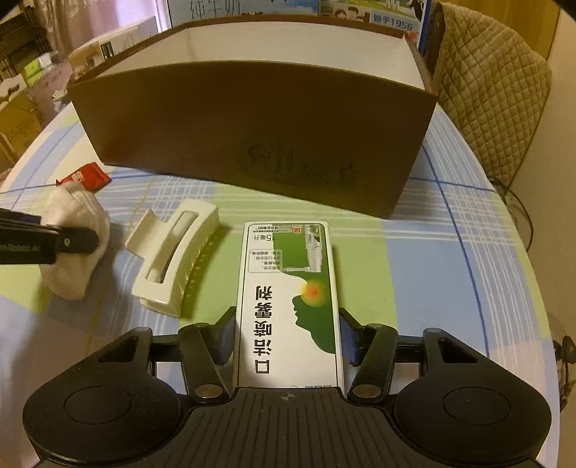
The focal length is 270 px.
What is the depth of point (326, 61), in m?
0.31
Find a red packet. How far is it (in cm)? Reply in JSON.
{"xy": [86, 176], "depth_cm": 23.6}
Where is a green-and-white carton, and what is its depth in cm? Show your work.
Pixel: (288, 295)
Edges: (237, 306), (337, 306)
Size in pixels = 337 - 237 = 100 px
Physical size ≈ 4.8 cm
Depth = focal length * physical size / size in pixels = 270 * 4.8 / 100 = 13.0 cm
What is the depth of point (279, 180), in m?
0.21
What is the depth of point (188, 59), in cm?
34.3
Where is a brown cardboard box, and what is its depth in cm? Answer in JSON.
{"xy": [252, 133], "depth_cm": 18.1}
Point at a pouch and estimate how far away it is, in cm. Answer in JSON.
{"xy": [73, 275], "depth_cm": 15.1}
